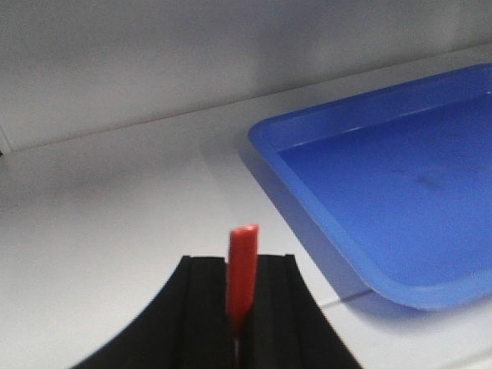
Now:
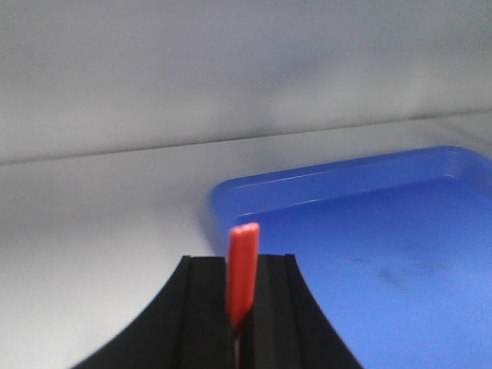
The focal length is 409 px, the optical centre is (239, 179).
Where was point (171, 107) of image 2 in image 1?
[214, 69]
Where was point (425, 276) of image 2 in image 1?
[463, 176]
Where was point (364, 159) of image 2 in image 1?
[399, 87]
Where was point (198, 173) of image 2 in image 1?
[244, 122]
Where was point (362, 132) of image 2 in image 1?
[400, 69]
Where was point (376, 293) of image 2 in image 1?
[414, 194]
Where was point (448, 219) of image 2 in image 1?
[487, 129]
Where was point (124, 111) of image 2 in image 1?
[173, 78]
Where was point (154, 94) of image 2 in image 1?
[198, 58]
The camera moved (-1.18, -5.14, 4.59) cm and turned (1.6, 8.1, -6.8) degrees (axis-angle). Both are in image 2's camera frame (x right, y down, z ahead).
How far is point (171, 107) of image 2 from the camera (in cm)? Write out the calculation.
Same point in image 1: (214, 69)
Lens distortion: small
Without the rotation = (214, 69) rotated by (-1.6, -8.1, 6.8) degrees = (168, 74)
Parallax in y = 74 − 107 = -33 px
Pixels from centre = 74 − 179 = -105 px
Depth = (focal length × move down − pixels from centre × move ahead) ÷ parallax = (409 × (-5.14) − (-105) × 4.59) ÷ (-33) = (-2102.26 − (-481.95)) ÷ (-33) = -1620.31 ÷ (-33) = 49.1 cm
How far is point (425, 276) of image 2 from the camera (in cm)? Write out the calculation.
Same point in image 1: (463, 176)
Lens distortion: small
Without the rotation = (463, 176) rotated by (-1.6, -8.1, 6.8) degrees = (391, 209)
Parallax in y = 209 − 276 = -67 px
Pixels from centre = 209 − 179 = 30 px
Depth = (focal length × move down − pixels from centre × move ahead) ÷ parallax = (409 × (-5.14) − 30 × 4.59) ÷ (-67) = (-2102.26 − 137.7) ÷ (-67) = -2239.96 ÷ (-67) = 33.4 cm
